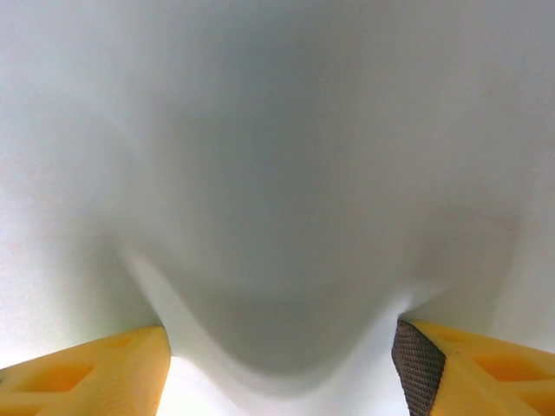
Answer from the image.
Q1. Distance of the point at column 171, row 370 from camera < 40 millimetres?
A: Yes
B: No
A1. B: No

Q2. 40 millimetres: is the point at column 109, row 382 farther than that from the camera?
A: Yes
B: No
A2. A: Yes

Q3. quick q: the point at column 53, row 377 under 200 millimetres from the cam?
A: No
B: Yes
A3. B: Yes

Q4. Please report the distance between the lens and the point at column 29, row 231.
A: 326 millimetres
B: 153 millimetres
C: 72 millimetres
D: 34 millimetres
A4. C: 72 millimetres

